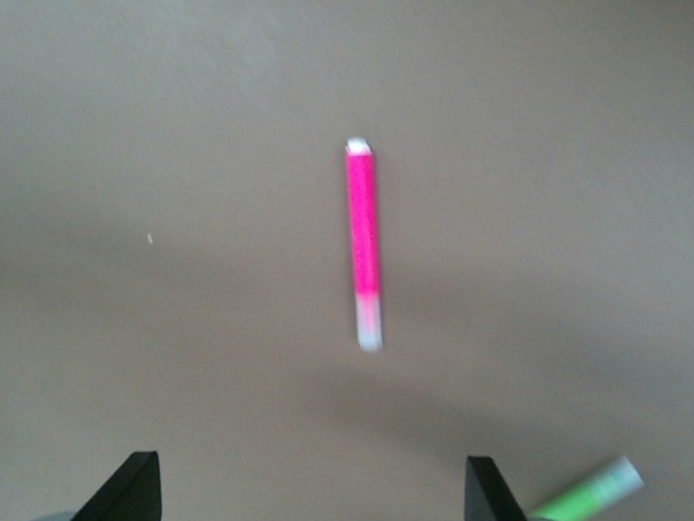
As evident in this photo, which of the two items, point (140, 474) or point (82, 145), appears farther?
point (82, 145)

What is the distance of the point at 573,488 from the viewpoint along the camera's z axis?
359 millimetres

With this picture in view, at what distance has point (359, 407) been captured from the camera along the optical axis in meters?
0.365

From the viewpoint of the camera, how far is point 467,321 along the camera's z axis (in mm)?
346

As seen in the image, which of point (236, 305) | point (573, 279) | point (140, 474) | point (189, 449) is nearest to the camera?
point (140, 474)

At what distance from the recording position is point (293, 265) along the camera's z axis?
35.0 cm

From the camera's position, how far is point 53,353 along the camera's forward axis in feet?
1.243

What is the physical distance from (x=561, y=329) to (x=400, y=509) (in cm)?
17.6

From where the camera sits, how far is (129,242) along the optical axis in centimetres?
35.7

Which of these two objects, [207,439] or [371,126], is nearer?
[371,126]

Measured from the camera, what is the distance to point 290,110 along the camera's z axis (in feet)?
1.086

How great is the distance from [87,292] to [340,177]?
0.197 metres

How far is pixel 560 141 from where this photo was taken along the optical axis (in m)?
0.319

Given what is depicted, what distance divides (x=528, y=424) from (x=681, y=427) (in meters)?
0.103

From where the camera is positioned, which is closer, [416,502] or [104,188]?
[104,188]

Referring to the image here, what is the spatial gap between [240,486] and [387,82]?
306 millimetres

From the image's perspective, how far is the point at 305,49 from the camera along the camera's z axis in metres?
0.323

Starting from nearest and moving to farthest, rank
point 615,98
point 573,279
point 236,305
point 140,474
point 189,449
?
point 140,474
point 615,98
point 573,279
point 236,305
point 189,449

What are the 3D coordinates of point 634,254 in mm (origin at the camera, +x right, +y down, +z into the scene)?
(183, -4, 328)

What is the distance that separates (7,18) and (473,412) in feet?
1.318

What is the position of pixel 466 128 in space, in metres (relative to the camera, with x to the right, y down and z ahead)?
(0.074, -0.082, 0.323)

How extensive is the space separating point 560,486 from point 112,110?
401mm

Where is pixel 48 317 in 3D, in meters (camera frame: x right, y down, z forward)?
(-0.215, 0.041, 0.374)
